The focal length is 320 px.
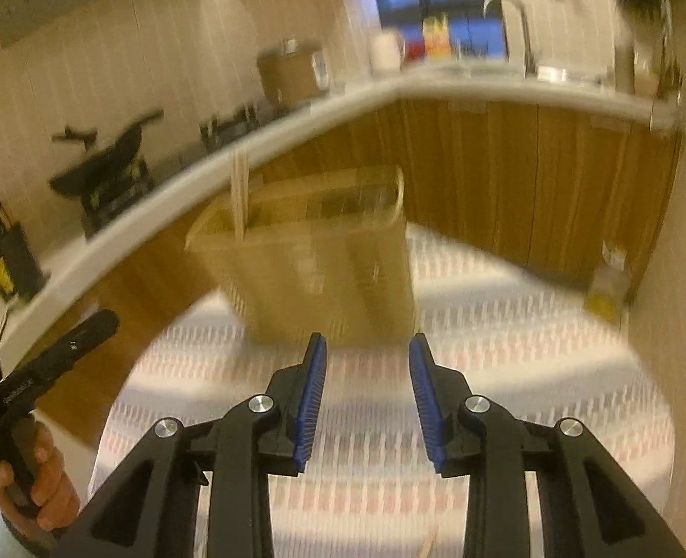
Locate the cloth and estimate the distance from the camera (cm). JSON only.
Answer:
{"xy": [552, 371], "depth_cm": 23.2}

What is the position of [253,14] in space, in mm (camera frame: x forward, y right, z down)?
(1017, -437, -1165)

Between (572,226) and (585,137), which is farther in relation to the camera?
(572,226)

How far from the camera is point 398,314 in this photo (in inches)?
10.83

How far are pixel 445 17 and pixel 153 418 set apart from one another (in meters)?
1.885

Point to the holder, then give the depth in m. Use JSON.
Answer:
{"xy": [314, 263], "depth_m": 0.241}

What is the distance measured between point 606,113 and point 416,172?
795 millimetres

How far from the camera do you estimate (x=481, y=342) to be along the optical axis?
278mm

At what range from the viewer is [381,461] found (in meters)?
0.225

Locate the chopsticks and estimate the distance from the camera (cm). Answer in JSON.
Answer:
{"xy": [239, 195], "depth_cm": 28.2}

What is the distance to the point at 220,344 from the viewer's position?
14.37 inches

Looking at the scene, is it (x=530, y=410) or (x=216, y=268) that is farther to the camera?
(x=216, y=268)

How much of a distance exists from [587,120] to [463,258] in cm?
81.1

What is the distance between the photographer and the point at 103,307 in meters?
0.505

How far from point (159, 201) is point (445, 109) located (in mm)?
955

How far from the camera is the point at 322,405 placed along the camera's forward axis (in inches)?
10.95

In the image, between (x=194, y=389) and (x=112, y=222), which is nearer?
(x=194, y=389)

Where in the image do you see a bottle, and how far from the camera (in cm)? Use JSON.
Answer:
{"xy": [609, 289], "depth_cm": 88.6}

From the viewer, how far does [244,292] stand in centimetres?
28.8

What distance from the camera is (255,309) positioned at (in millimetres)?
304

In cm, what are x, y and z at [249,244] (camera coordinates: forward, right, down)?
(23.9, -7.2, -2.6)
